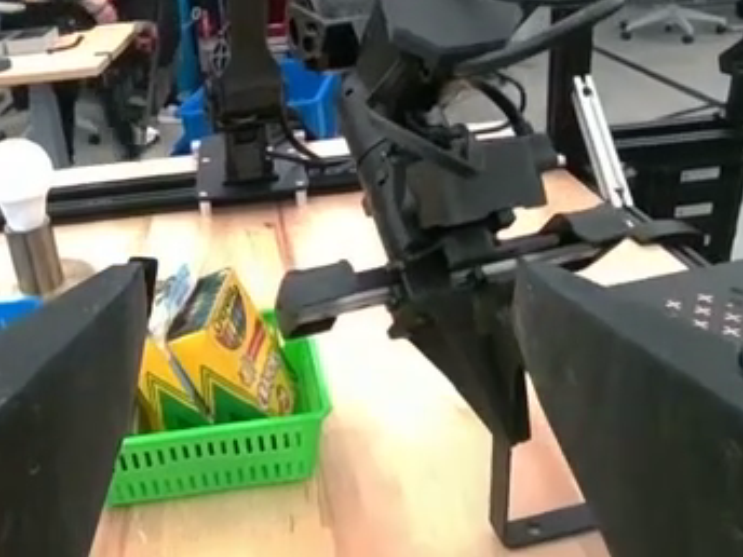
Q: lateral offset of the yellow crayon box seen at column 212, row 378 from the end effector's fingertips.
4.6cm to the left
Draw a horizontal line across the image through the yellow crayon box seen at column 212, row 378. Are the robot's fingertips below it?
no
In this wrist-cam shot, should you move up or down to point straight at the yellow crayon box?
down
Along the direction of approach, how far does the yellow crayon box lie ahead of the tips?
23.9cm
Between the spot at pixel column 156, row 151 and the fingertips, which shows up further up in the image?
the spot at pixel column 156, row 151
